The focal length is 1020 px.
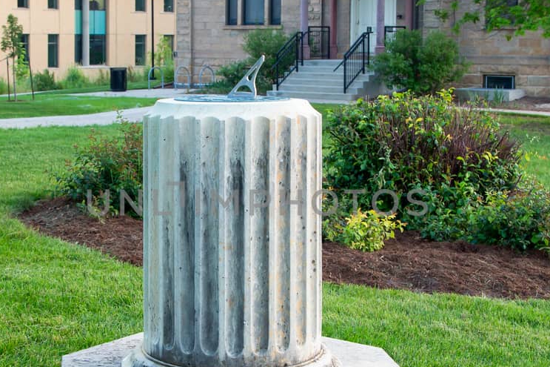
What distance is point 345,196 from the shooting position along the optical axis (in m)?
8.56

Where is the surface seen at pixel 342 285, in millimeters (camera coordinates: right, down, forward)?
(447, 674, 6774)

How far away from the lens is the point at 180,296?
391 centimetres

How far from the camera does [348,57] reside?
2705 cm

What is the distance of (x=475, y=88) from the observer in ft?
88.6

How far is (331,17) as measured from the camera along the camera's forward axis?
29271 mm

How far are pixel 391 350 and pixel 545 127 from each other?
15.0 meters

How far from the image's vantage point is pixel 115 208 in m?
8.82

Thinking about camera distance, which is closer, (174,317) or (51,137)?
(174,317)

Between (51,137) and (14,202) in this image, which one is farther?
(51,137)

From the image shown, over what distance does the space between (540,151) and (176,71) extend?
18.2 metres

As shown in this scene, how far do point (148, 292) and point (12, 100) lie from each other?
2498cm

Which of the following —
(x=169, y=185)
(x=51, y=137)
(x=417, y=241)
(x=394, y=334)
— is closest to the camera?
(x=169, y=185)

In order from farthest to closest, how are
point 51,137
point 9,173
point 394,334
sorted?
point 51,137, point 9,173, point 394,334

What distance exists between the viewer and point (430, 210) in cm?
838

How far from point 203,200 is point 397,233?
467cm

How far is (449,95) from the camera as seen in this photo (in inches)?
372

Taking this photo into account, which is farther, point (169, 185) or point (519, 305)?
point (519, 305)

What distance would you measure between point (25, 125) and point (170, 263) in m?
14.7

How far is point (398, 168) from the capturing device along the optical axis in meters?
8.58

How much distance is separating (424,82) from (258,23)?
814cm

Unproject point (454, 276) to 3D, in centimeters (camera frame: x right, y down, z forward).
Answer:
(123, 64, 702)

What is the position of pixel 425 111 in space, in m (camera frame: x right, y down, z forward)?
(1.31, -0.62, 8.91)
